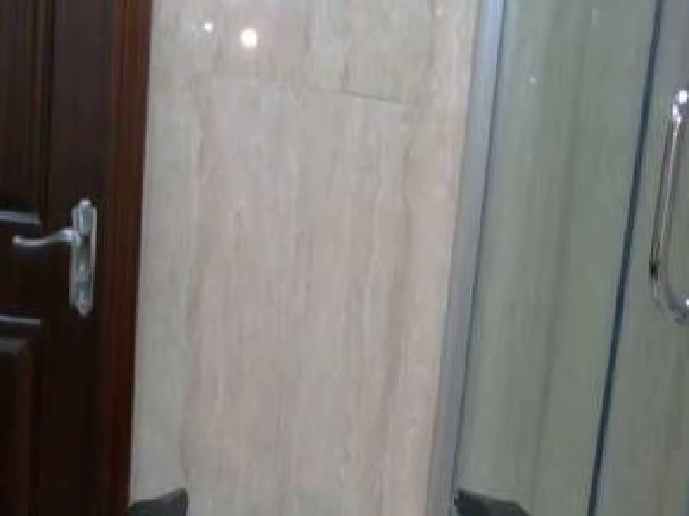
### From where this photo was taken, how far away is pixel (35, 128)? Measure in cm.
94.4 centimetres

### Any idea how far pixel (37, 16) is from pixel (366, 385)? Measure in cm.
73.7 centimetres

### From this vantage point, how far off is pixel (94, 256)? Measure in cm.
95.4 centimetres

